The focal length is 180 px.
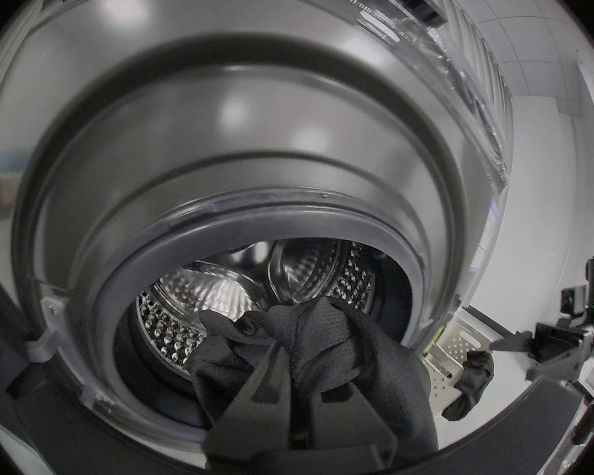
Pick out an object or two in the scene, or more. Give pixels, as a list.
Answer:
- dark cloth [473,383]
- garment [336,328]

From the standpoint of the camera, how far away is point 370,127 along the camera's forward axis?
3.56 inches

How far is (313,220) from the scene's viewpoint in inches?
3.66

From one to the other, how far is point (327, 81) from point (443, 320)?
34.7cm

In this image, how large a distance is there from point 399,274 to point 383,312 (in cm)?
8.8

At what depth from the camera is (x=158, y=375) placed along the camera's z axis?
5.48 inches

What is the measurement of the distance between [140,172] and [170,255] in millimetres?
42

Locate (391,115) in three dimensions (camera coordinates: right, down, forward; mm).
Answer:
(58, -76, 89)

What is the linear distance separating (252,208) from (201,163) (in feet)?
0.105

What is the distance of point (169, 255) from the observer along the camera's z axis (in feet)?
0.240

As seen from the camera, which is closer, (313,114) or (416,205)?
(313,114)

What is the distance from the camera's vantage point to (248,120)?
0.072 m

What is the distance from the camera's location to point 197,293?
37.5 centimetres

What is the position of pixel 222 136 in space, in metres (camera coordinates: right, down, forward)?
(-0.034, -0.046, 0.071)

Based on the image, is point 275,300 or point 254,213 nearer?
point 254,213

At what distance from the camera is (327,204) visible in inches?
3.76

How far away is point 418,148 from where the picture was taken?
10.4cm
